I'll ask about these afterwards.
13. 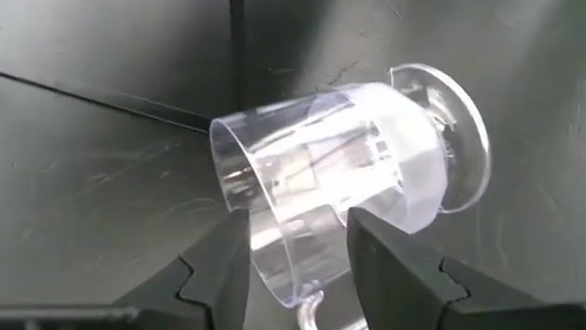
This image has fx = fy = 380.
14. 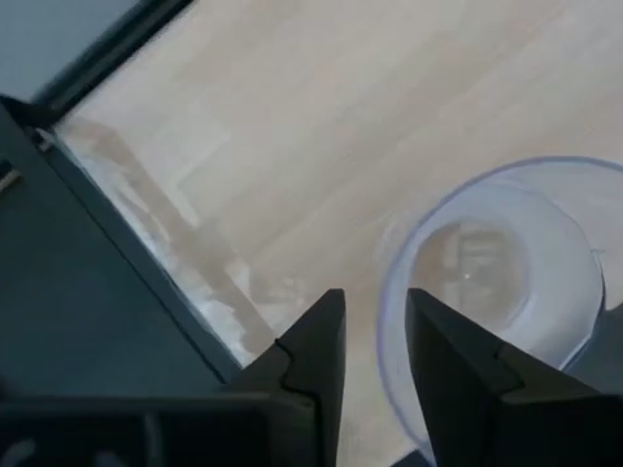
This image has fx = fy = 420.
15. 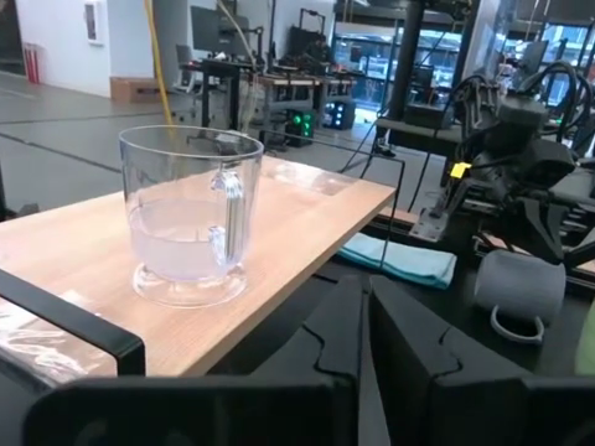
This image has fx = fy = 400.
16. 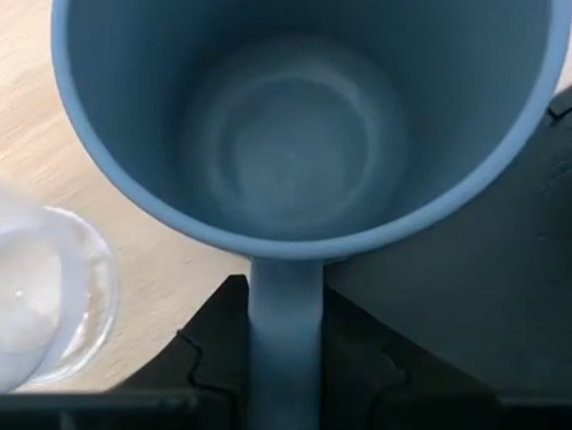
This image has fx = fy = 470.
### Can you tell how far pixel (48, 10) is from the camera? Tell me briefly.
Roughly 17.5 cm.

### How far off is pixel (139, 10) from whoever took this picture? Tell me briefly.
Close to 9.9 cm.

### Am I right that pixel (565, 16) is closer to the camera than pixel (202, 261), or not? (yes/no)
Yes.

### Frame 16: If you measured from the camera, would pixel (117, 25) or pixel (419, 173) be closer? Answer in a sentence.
Pixel (117, 25) is in front.

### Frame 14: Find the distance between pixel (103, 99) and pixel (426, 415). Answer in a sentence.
The distance is about 15.9 cm.

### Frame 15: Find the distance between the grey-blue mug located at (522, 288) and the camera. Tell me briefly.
Looks like 47.9 cm.

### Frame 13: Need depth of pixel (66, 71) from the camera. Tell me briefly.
Depth: 22.9 cm.

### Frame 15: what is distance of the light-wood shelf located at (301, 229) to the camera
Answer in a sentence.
That's 35.1 cm.

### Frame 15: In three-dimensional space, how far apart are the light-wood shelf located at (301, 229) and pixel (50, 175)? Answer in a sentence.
They're about 340.9 cm apart.

